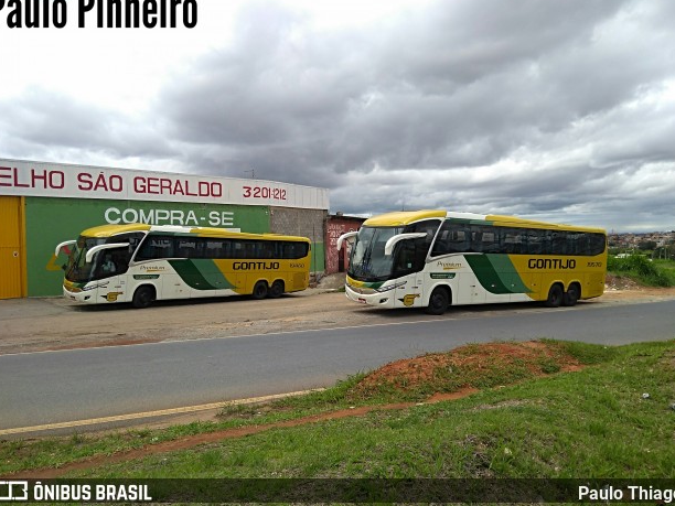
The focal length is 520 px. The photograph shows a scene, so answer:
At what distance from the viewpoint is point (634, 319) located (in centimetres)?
1734

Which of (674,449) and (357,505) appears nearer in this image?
(357,505)

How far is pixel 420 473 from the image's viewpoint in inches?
152

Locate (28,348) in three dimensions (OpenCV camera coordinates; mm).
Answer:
(-7158, 2221, 12124)

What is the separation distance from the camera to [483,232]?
19.3 meters

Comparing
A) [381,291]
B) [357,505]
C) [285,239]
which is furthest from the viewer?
[285,239]

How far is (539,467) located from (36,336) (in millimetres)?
13602

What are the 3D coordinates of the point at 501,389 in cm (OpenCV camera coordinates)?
(228, 190, 730)

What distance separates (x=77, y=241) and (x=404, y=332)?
47.0 feet

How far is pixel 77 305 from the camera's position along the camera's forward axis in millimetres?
22077

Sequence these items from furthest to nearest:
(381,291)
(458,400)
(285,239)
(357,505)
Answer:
(285,239), (381,291), (458,400), (357,505)

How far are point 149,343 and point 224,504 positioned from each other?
1000 cm

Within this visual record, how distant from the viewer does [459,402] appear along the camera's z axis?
6.55m

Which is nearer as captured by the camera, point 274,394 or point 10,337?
point 274,394

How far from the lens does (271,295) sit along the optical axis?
2636 cm

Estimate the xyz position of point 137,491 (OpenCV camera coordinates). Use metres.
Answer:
(-1.42, 1.69, 3.72)

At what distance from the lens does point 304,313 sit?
61.0 ft

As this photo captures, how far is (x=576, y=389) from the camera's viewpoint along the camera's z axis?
253 inches

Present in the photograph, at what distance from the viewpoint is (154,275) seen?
2162 centimetres

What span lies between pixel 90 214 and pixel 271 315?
1349cm

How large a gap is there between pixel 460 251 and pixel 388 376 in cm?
1134

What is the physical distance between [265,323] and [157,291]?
7.77m

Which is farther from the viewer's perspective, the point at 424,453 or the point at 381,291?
the point at 381,291
